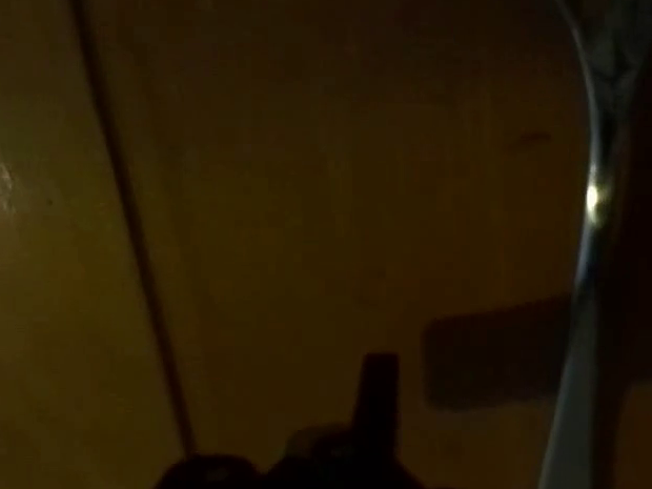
### Estimate the camera's range to the wooden counter at x=335, y=182. In inches, please.
6.2

### Which of the spoon at x=603, y=162 or pixel x=21, y=437 is the shorter distance from the camera?
spoon at x=603, y=162

### Is pixel x=110, y=382 less than 17 inches out from the lens? True or false?
true

### What's the range from the camera to pixel x=285, y=322, in inches?
6.7

### Which one's further back, pixel x=644, y=8 or pixel x=182, y=171?
pixel x=182, y=171

### Range to pixel x=490, y=299, in inches?
6.2

